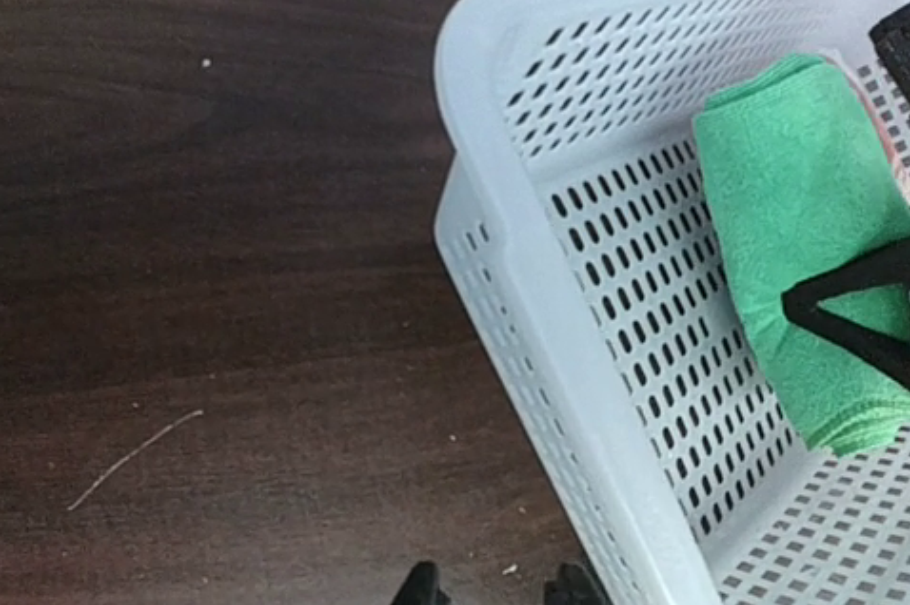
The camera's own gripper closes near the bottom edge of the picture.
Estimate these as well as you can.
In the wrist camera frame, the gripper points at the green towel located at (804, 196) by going up.
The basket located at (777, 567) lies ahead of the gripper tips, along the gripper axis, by 97 mm.
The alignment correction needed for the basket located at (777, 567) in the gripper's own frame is 121 mm right and 131 mm down.
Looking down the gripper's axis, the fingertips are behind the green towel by 158 mm.
